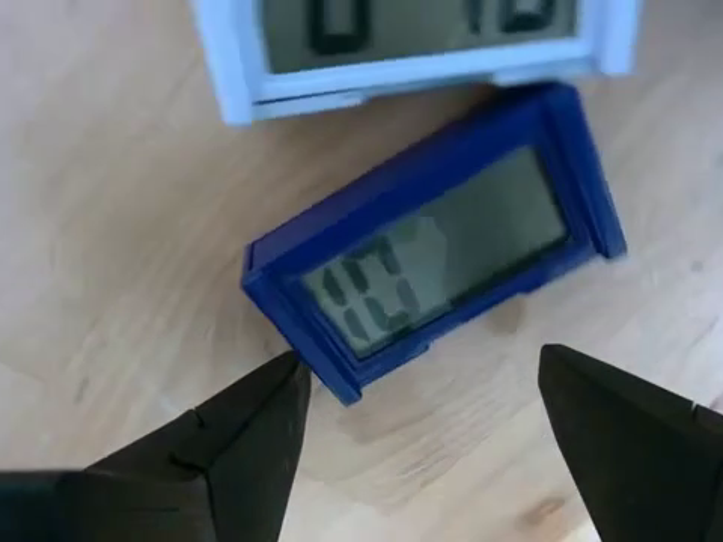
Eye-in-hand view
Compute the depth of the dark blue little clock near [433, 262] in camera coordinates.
Somewhere near 87 millimeters.
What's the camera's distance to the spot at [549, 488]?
About 138 millimeters from the camera.
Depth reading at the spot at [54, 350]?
The depth is 99 millimeters.
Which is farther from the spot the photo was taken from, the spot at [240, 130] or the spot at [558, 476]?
That's the spot at [558, 476].
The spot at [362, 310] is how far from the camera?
I'd say 89 millimeters.
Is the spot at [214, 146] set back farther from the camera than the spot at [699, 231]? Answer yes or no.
No
